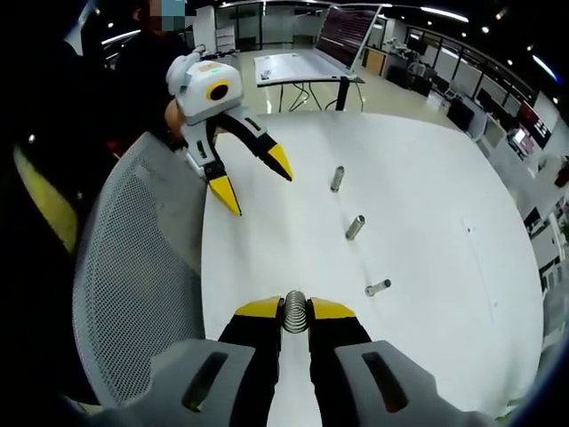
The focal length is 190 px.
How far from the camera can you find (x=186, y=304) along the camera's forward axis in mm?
241

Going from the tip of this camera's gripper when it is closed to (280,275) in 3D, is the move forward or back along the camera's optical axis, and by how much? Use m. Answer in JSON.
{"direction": "forward", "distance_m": 0.143}

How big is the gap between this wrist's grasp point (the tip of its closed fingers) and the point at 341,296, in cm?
15.4

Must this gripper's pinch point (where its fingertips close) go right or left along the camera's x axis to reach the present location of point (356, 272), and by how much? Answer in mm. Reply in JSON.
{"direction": "right", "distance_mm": 97}

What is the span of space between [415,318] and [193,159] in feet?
1.279

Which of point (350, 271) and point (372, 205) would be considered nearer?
point (350, 271)

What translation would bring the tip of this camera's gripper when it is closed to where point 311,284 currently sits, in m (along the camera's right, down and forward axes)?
(0.025, 0.036, 0.137)

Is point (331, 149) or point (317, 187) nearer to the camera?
point (317, 187)

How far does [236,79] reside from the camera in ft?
0.524

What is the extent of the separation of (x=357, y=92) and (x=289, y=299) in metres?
3.350

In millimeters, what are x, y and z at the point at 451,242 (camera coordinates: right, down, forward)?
(344, 54, 296)

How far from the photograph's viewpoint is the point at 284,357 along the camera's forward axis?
0.205 m

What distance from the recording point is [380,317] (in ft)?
0.763

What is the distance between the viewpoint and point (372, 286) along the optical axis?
0.240m

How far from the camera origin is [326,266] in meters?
0.277

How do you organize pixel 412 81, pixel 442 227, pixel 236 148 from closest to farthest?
pixel 442 227, pixel 236 148, pixel 412 81

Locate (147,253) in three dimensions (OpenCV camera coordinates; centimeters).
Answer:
(-20.5, 5.0, 20.5)

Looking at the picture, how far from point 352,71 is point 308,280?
500 millimetres

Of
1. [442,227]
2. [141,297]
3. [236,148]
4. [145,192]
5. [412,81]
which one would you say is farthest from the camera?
[412,81]

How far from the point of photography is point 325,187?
1.178 feet

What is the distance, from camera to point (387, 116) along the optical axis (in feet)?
1.795

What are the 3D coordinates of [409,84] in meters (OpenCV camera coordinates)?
(2.786, -3.141, 2.976)

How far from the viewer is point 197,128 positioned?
0.188 m

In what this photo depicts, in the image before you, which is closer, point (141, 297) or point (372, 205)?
point (141, 297)

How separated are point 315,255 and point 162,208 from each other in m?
0.256

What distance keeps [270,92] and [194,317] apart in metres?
2.779

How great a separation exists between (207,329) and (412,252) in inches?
14.30
